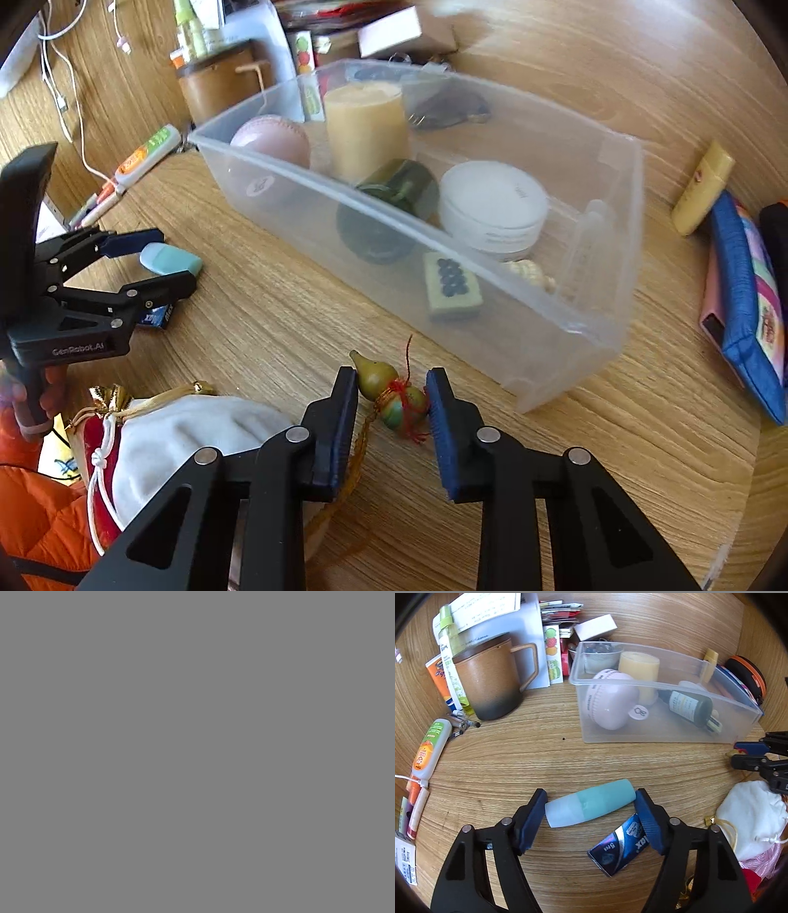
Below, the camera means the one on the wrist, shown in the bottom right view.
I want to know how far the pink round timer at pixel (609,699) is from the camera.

It's about 11.3 centimeters away.

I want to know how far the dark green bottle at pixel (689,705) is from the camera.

It's about 11.4 centimeters away.

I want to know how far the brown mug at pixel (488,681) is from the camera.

It's about 14.0 centimeters away.

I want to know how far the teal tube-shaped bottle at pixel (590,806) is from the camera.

It's about 10.4 centimeters away.

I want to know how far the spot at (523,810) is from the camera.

It's about 8.4 centimeters away.

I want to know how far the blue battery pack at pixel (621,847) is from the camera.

It's about 9.2 centimeters away.

